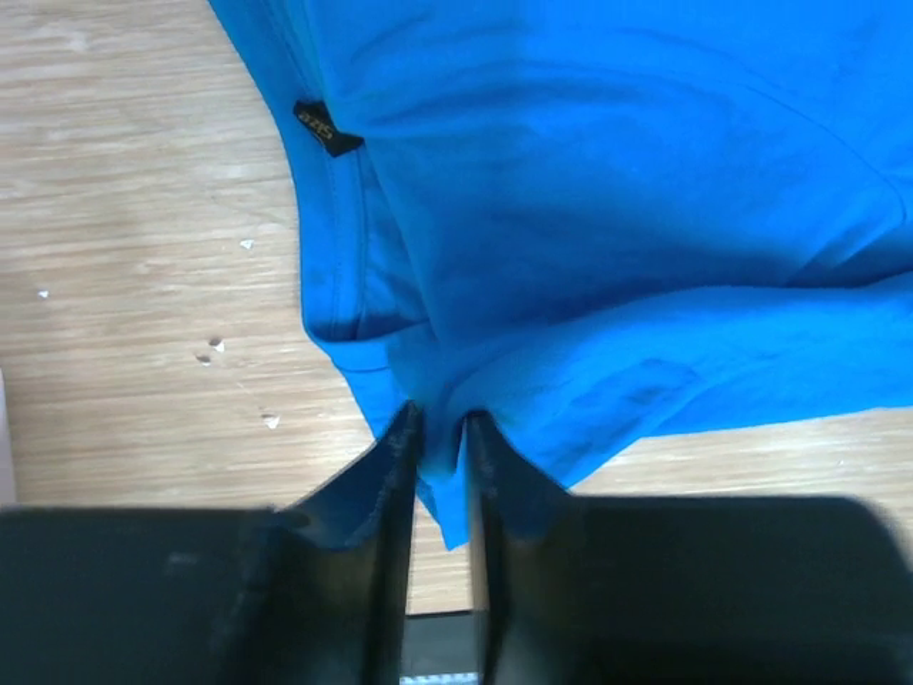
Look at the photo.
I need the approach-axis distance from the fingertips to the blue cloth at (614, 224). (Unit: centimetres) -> 6.9 centimetres.
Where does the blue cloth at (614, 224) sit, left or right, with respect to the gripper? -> Right.
